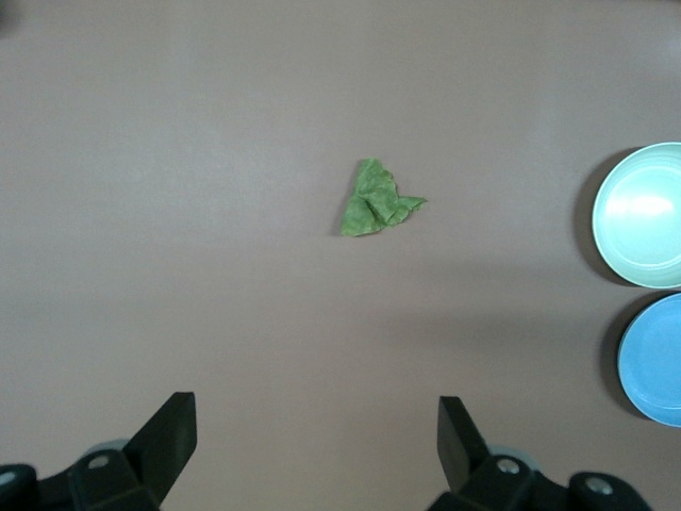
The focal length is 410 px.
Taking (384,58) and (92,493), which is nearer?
(92,493)

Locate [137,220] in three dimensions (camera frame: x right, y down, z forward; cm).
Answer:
(-30.1, -5.7, 59.9)

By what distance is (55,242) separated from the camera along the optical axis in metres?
0.604

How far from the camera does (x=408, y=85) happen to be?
0.574 meters

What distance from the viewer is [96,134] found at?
58.8 centimetres

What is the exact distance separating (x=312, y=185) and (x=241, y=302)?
0.200 m

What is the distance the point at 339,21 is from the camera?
22.35 inches

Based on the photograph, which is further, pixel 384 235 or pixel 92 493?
pixel 384 235

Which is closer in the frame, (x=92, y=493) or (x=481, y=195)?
(x=92, y=493)

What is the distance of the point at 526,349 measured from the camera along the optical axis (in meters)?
0.605

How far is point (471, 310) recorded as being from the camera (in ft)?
1.973

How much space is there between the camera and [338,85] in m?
0.576

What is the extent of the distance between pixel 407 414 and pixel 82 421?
1.633 ft

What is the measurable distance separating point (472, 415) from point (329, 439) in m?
0.219

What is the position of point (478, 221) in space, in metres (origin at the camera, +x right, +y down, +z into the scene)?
(0.192, -0.055, 0.589)

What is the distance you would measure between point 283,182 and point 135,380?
37.4 centimetres

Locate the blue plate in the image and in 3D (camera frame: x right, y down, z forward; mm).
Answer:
(654, 363), at (453, 151, 595)

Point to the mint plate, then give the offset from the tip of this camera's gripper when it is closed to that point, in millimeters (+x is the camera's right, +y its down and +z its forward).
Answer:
(644, 218), offset (435, -121, 413)

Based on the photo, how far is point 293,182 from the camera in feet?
1.934
